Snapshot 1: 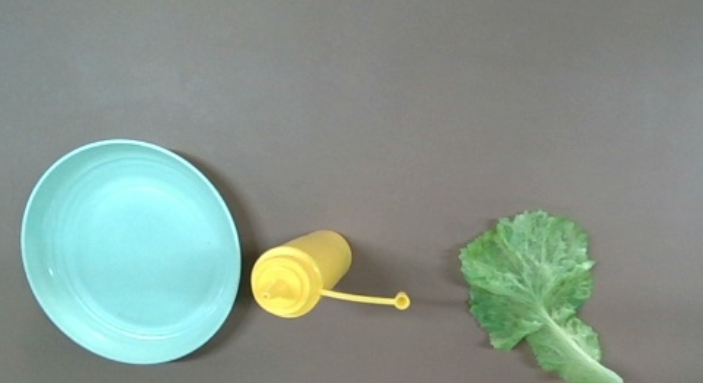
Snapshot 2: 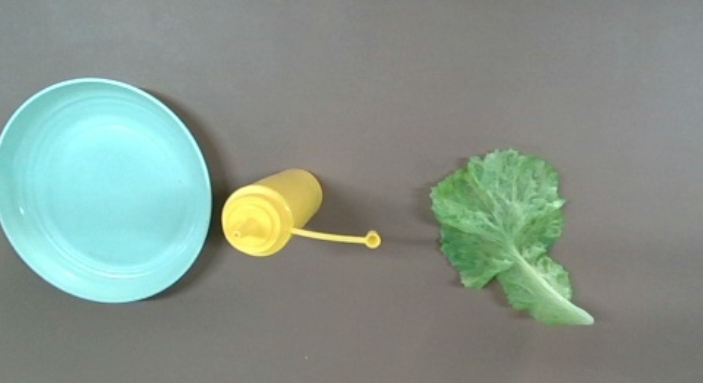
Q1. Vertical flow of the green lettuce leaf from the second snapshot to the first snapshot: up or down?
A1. down

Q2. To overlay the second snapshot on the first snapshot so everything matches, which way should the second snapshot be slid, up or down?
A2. down

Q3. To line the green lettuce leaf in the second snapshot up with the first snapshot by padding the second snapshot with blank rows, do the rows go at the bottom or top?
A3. top

